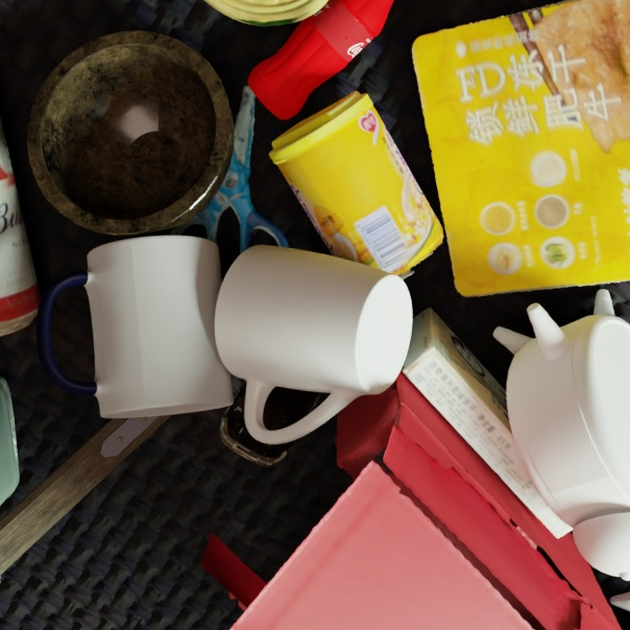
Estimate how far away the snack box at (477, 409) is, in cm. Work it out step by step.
Edges: (410, 349), (571, 530)
Actual size: about 15.4 cm
Size in pixels = sqrt((571 - 410)^2 + (530 - 349)^2) = 242 px
Focal length: about 960 px
Depth = focal length * actual size / size in pixels = 960 * 15.4 / 242 = 61.1 cm
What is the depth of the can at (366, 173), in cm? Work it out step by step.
Edges: (310, 116), (406, 275)
Actual size: about 11.1 cm
Size in pixels = sqrt((406 - 310)^2 + (275 - 116)^2) = 186 px
Depth = focal length * actual size / size in pixels = 960 * 11.1 / 186 = 57.3 cm
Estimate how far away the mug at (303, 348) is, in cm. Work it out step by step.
Edges: (286, 247), (286, 444)
Actual size: about 11.2 cm
Size in pixels = 444 - 247 = 197 px
Depth = focal length * actual size / size in pixels = 960 * 11.2 / 197 = 54.6 cm
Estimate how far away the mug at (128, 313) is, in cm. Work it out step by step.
Edges: (38, 329), (214, 329)
Actual size: about 10.4 cm
Size in pixels = 214 - 38 = 176 px
Depth = focal length * actual size / size in pixels = 960 * 10.4 / 176 = 56.7 cm
